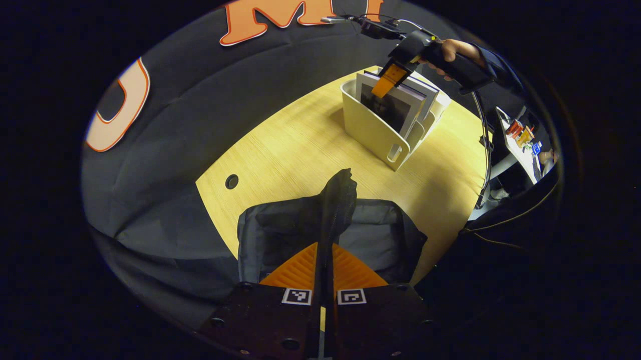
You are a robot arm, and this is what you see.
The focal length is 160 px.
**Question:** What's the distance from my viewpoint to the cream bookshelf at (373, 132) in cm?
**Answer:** 37.6 centimetres.

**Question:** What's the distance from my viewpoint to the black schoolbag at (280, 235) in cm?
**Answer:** 35.2 centimetres.

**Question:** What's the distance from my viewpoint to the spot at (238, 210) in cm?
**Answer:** 45.1 centimetres.

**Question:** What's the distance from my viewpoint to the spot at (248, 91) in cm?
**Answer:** 38.7 centimetres.

